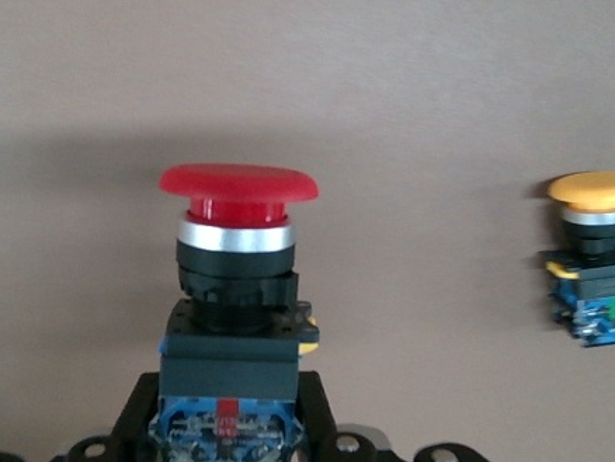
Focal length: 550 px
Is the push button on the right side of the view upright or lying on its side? It is upright, with its cap at the top.
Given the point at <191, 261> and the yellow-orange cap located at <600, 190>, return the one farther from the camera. The yellow-orange cap located at <600, 190>.
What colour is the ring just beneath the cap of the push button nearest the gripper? Silver
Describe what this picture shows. A red mushroom-style push button stands between the black gripper fingers at the bottom of the view, with a similar yellow-orange button off to the right against a plain greyish-beige surface.
